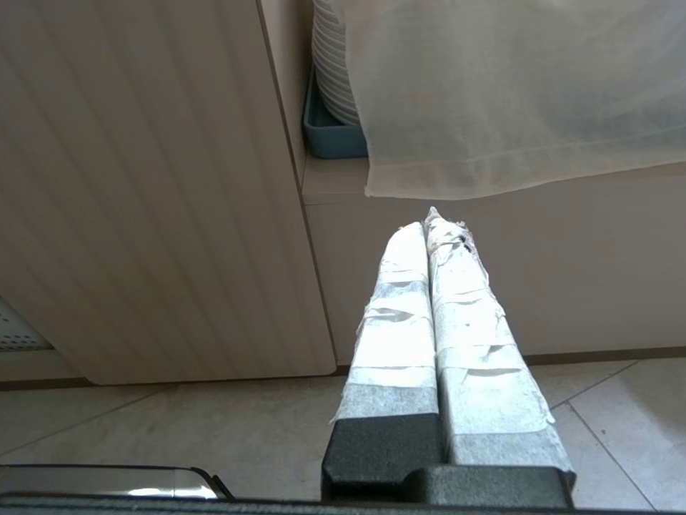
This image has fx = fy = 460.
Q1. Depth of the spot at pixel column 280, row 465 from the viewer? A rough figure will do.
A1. ~71 cm

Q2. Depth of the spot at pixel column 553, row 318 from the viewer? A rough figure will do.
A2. ~66 cm

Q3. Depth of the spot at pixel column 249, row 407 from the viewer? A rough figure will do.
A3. ~78 cm

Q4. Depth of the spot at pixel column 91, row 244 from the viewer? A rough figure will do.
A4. ~56 cm

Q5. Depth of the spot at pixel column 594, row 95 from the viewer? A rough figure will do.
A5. ~46 cm

